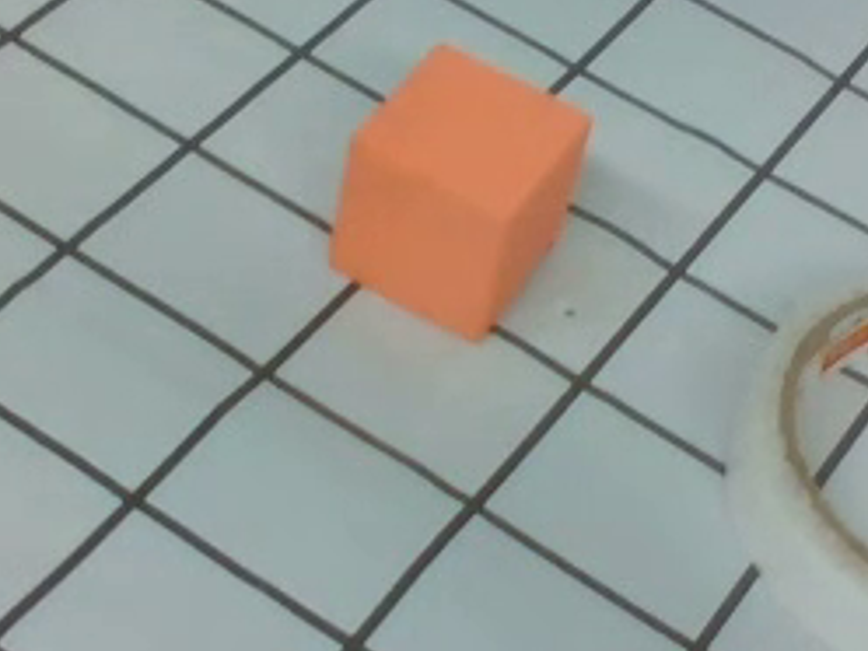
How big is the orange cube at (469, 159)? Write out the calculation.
True size ≈ 5.0 cm
Opposite edges: (401, 302), (510, 75)
Apparent size = √((510 − 401)² + (302 − 75)²) = 252 px
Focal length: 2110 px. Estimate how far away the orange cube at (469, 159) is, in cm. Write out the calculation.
Distance from the camera = focal length × true size / apparent size = 2110 × 5.0 / 252 = 41.9 cm
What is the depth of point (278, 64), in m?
0.466
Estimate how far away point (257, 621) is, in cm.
37.5
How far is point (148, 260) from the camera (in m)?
0.424
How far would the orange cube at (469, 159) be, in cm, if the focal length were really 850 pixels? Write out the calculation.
Distance from the camera = focal length × true size / apparent size = 850 × 5.0 / 252 = 16.9 cm
